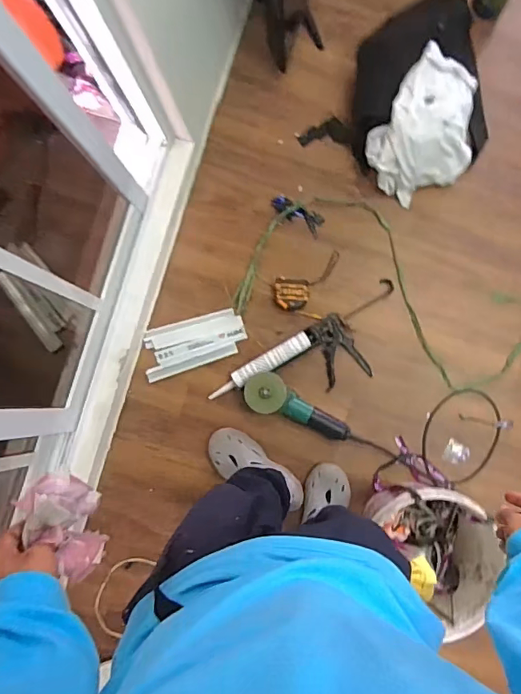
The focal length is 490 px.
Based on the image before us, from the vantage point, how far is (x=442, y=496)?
0.95 m

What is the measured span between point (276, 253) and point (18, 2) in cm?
77.1

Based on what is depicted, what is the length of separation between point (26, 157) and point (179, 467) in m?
0.90

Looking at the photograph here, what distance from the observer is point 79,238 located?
5.090ft

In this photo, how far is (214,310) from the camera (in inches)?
54.47

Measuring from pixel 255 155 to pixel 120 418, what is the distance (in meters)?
0.78

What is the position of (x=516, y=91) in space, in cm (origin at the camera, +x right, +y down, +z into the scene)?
(71.9, -70.2, 135.8)

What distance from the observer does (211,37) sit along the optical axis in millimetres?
1334

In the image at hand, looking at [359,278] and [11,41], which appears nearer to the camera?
[11,41]

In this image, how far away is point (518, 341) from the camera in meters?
1.29

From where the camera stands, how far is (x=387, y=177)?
1307mm

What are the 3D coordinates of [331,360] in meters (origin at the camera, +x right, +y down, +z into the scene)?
(0.197, 0.042, 1.302)

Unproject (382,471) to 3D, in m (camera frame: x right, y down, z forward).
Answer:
(0.332, 0.336, 1.258)

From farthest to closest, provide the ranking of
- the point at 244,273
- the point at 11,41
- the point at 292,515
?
the point at 244,273 → the point at 292,515 → the point at 11,41

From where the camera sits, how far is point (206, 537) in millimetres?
682

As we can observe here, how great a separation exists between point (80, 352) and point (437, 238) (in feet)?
3.19

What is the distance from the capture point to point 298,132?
1.40 m

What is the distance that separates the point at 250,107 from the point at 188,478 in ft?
3.31

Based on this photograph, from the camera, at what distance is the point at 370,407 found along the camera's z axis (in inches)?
50.71

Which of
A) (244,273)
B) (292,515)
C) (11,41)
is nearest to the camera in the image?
(11,41)

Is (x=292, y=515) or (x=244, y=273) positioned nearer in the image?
(x=292, y=515)

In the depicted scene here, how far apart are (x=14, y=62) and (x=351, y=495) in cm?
107.4
